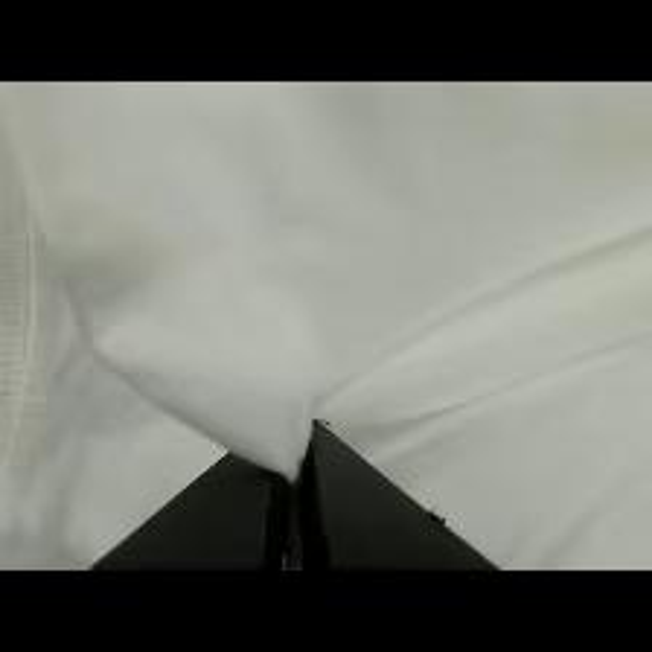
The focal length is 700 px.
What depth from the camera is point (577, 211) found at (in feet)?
0.78

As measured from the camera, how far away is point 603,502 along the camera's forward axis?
0.32m

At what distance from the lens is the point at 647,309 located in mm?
275

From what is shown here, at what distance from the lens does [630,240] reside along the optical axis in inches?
10.03

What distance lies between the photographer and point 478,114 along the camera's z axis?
0.21 metres

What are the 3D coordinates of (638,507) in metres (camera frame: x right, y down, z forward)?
(0.159, 0.081, 0.331)

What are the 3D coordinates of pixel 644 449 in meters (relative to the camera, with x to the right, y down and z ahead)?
(0.153, 0.050, 0.314)

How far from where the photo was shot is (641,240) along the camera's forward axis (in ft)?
0.84

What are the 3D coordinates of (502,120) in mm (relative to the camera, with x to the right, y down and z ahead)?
(60, -66, 211)

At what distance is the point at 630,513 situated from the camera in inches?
13.00

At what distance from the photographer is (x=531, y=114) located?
21.4 cm

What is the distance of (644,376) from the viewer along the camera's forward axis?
0.29 metres
